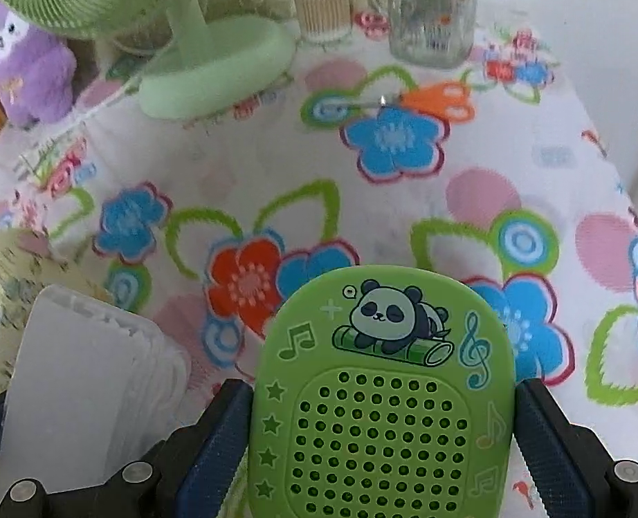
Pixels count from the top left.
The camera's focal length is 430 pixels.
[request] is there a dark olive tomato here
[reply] No.
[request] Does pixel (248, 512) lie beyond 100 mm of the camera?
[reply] Yes.
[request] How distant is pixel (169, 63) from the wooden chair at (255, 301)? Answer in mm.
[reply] Wooden chair not found.
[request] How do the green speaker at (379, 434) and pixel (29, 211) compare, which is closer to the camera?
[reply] The green speaker at (379, 434).
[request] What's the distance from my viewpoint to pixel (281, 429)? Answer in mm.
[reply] Around 110 mm.
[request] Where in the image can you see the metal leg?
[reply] Not in this picture.
